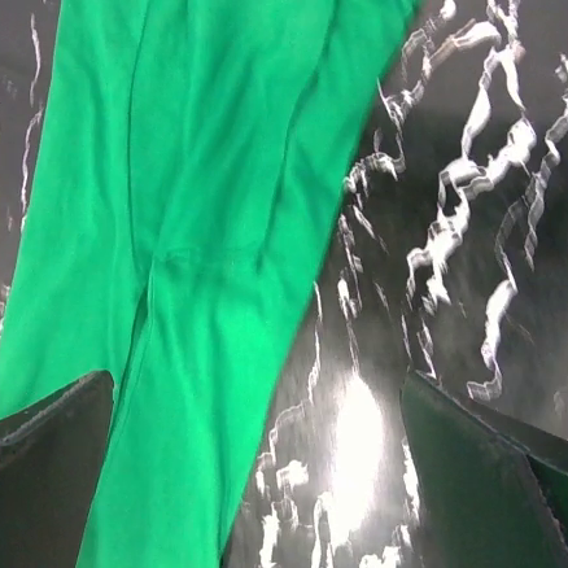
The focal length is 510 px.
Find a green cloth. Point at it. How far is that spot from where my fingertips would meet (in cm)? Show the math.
Where the fingertips would meet: at (254, 383), depth: about 14.9 cm
Green cloth: at (205, 119), depth: about 31.5 cm
Ahead = object depth - fingertip depth = 31.5 - 14.9 = 16.6 cm
Right of the fingertips: about -3.3 cm
Down from the fingertips: about -14.2 cm
Distance = sqrt(ahead^2 + right^2 + down^2) = sqrt(16.6^2 + (-3.3)^2 + (-14.2)^2) = 22.1 cm
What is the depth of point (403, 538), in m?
0.348
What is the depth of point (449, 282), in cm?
31.2
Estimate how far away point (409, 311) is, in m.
0.320
